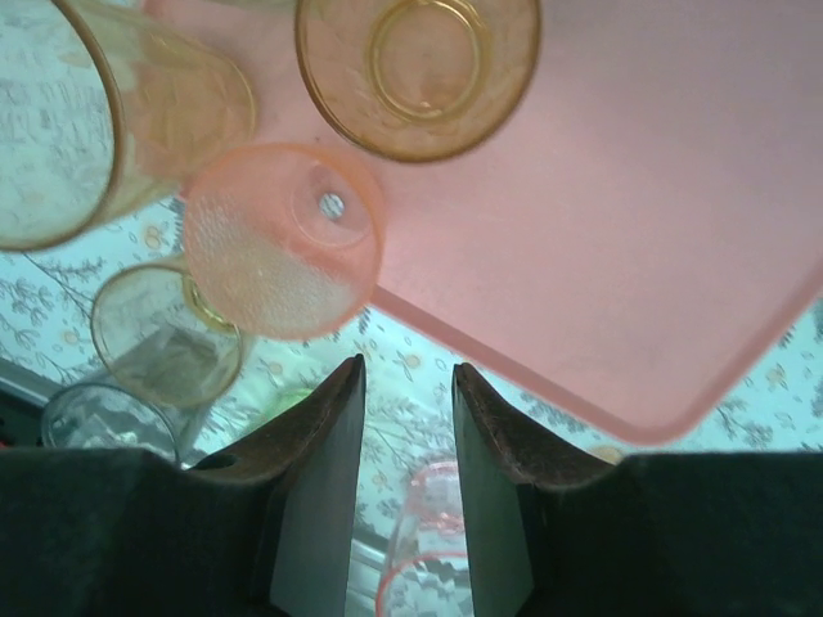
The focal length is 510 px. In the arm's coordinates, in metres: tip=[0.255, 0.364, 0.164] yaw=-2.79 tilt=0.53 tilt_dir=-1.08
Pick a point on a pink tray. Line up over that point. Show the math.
Pink tray: at (615, 256)
Spot straight below the gripper: (433, 253)
Offset right in the image ≈ 0.102 m
Offset up in the image ≈ 0.001 m
Image right, in the arm's axes = (cos(yaw), sin(yaw)) = (cos(-2.79), sin(-2.79)) = (-0.939, -0.344)
Image up, in the arm's axes = (-sin(yaw), cos(yaw)) = (0.344, -0.939)
Move = offset right * image right + offset up * image up = 0.102 * (-0.939, -0.344) + 0.001 * (0.344, -0.939) = (-0.095, -0.036) m
New position = tip + move = (0.255, 0.364) + (-0.095, -0.036) = (0.160, 0.328) m
Distance to move = sqrt((-0.095)^2 + (-0.036)^2) = 0.102 m
Lined up to begin with (within 0.02 m)? 0.102 >= 0.02, so no
